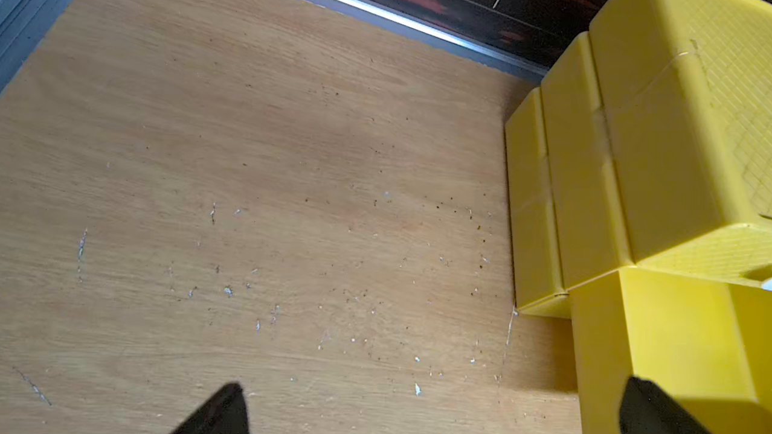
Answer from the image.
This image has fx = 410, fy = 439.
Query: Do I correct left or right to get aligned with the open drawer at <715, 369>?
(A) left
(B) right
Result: (B)
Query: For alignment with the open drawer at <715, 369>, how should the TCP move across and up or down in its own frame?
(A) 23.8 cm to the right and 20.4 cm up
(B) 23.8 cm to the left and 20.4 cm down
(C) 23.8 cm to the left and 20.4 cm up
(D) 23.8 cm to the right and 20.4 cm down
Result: (D)
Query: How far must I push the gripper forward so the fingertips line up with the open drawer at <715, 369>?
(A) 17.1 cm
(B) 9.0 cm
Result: (A)
